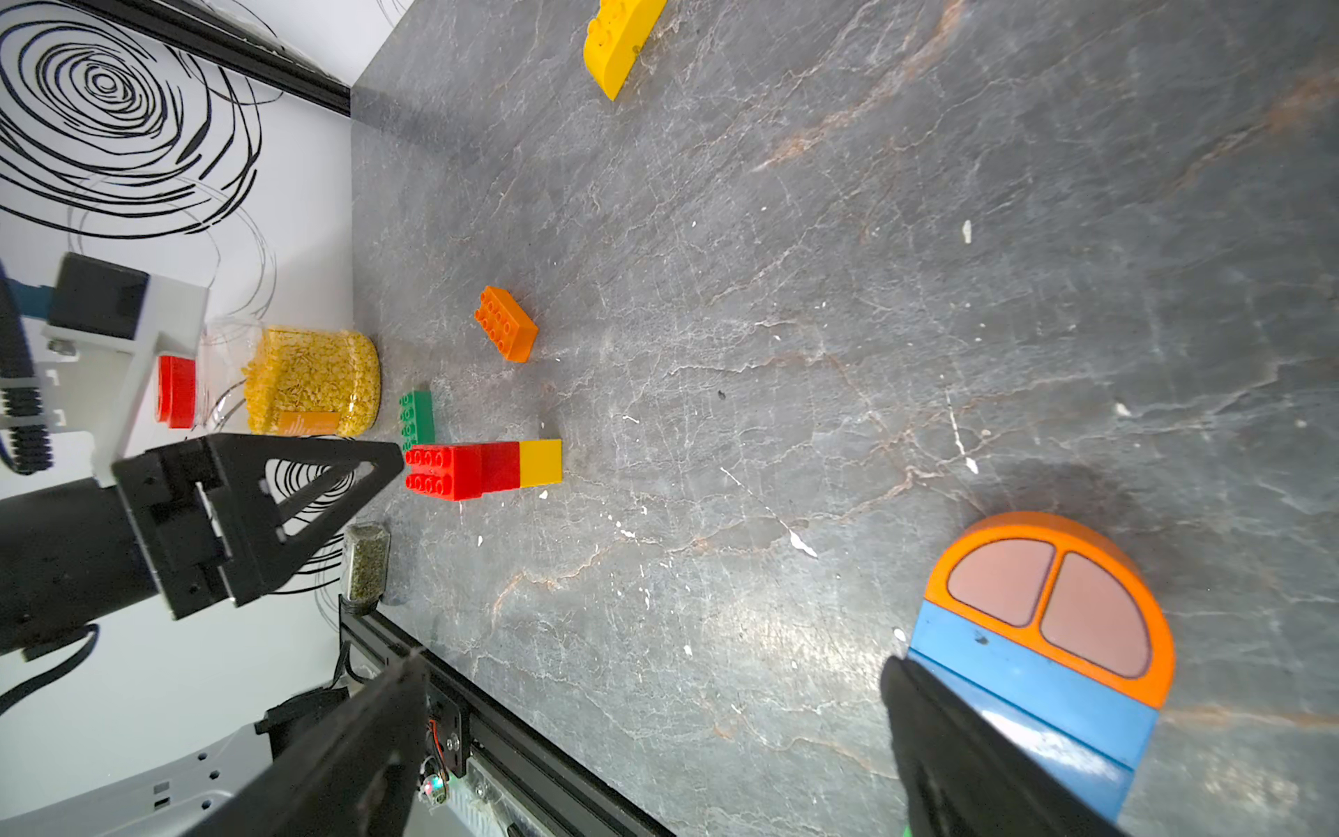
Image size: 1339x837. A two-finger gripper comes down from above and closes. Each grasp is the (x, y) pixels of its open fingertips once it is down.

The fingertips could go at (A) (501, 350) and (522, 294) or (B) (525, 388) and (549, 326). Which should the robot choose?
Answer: A

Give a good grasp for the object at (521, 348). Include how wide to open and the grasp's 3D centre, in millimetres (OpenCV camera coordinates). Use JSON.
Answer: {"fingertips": [[499, 284], [530, 355]], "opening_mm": 78, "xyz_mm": [-122, -79, 402]}

